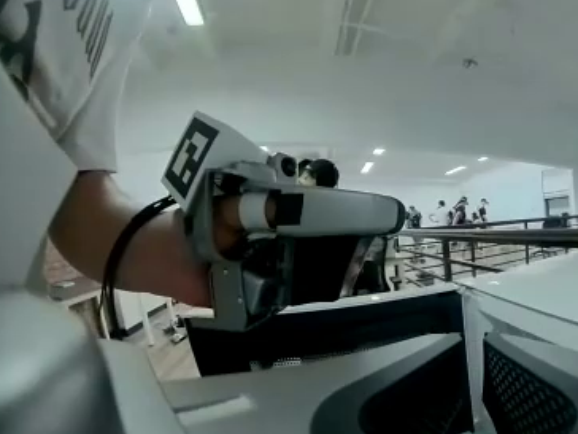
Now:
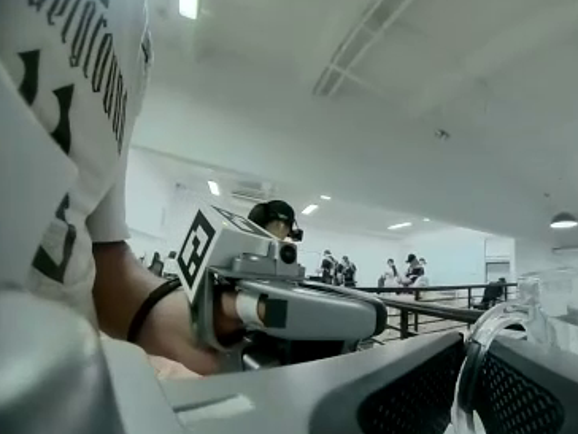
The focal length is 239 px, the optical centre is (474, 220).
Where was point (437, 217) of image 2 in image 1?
[482, 152]
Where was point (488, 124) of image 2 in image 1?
[520, 47]
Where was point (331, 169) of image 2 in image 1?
[368, 122]
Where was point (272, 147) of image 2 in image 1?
[309, 114]
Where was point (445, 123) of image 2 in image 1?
[470, 51]
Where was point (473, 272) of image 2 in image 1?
[532, 209]
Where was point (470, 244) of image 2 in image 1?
[527, 180]
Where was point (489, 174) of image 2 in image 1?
[533, 101]
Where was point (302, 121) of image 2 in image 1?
[332, 84]
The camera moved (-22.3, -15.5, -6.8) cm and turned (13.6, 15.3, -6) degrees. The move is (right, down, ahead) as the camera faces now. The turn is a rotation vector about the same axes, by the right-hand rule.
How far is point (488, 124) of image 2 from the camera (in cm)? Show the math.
Match in image 1: (520, 47)
Lens distortion: too large to triangulate
Estimated depth ≈ 368.0 cm
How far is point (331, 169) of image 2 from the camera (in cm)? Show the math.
Match in image 1: (368, 122)
Lens distortion: too large to triangulate
Estimated depth ≈ 280.0 cm
